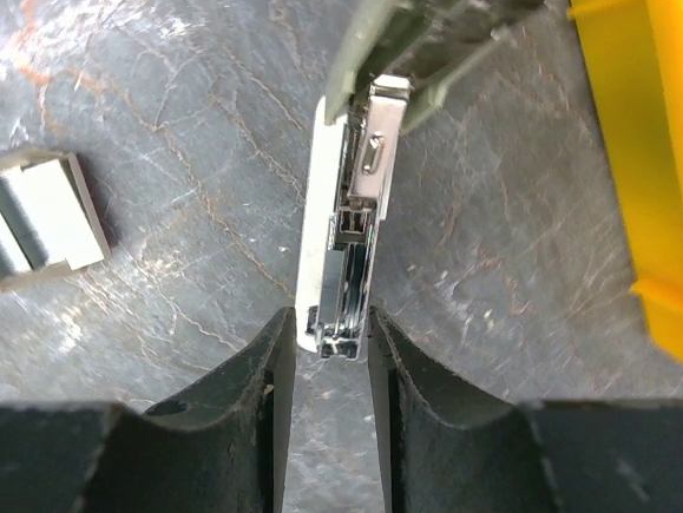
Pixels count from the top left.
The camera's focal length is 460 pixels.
Say whether the spot at pixel (145, 328) is located less than 4 in from the camera that shot this. Answer yes or no. No
depth of the spot at pixel (369, 117)
In inches, please. 5.3 in
i need the depth for the spot at pixel (124, 390)
In inches, please. 7.5 in
Give me the depth of the spot at pixel (478, 484). In inches, please. 2.0 in
